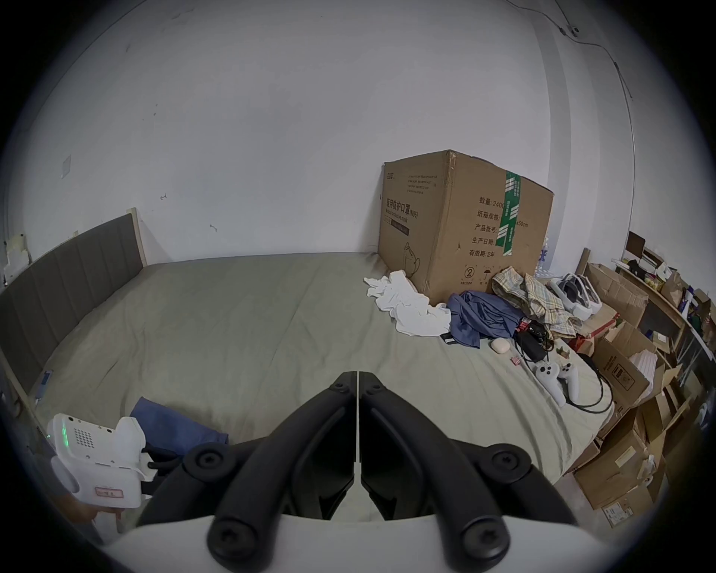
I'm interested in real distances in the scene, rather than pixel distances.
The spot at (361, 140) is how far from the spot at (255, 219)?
27.1 inches
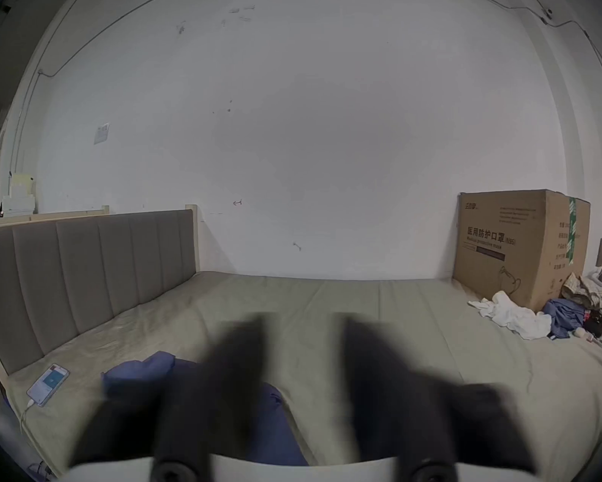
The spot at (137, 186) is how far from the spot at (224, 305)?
43.4 inches
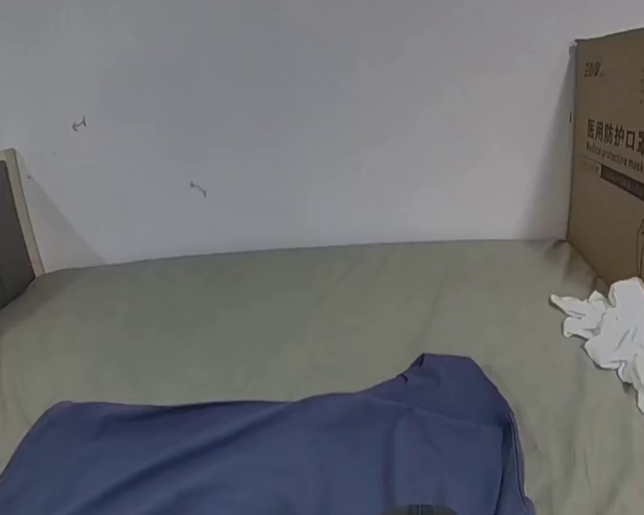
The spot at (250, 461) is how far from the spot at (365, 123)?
32.5 inches
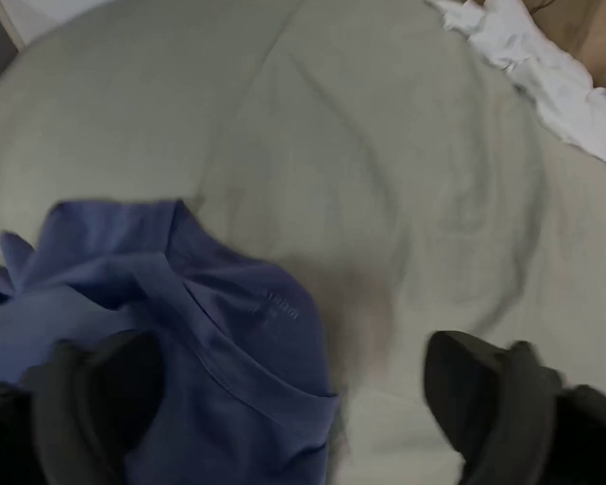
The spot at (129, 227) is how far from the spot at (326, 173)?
5.1 inches
